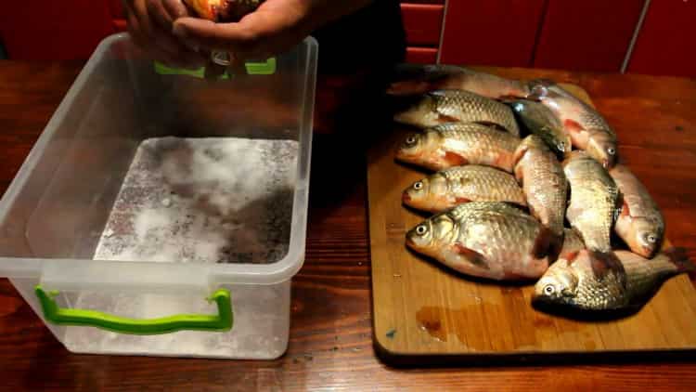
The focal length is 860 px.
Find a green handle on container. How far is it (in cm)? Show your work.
Location: (139, 324)
Edge pixels: (45, 315), (232, 320)
Size in pixels = √((232 − 45)² + (320 − 315)²) = 187 px
True size ≈ 16.5 cm
Distance = focal length × true size ÷ size in pixels = 860 × 16.5 ÷ 187 = 75.9 cm
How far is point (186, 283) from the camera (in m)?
0.742
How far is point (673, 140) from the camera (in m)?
1.103
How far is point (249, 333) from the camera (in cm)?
82.1
